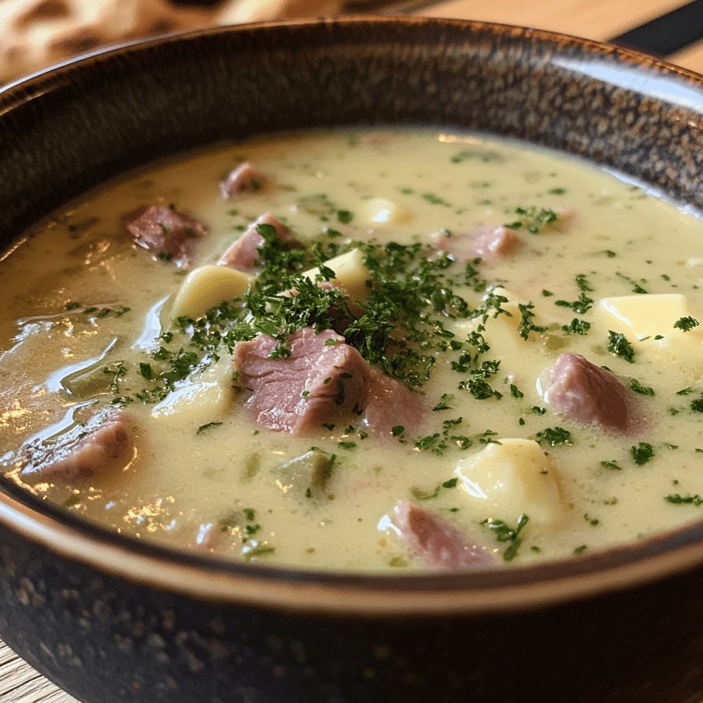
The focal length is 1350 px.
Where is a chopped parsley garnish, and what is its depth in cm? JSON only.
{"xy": [507, 534], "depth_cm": 24.5}
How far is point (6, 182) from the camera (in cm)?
32.4
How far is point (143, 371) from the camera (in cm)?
28.4
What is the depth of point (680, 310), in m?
0.297
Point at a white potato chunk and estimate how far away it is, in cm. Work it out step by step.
Pixel: (513, 481)
Edges: (458, 463), (562, 501)
Apparent size = sqrt((562 - 458)^2 + (501 - 463)^2) = 111 px
Physical size: about 2.1 cm
Distance = focal length * physical size / apparent size = 1350 * 2.1 / 111 = 25.5 cm
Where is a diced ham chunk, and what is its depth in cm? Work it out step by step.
Pixel: (301, 379)
Edges: (238, 379), (366, 381)
Apparent size = sqrt((366 - 238)^2 + (381 - 379)^2) = 128 px
Physical size: about 2.6 cm
Distance = focal length * physical size / apparent size = 1350 * 2.6 / 128 = 27.4 cm
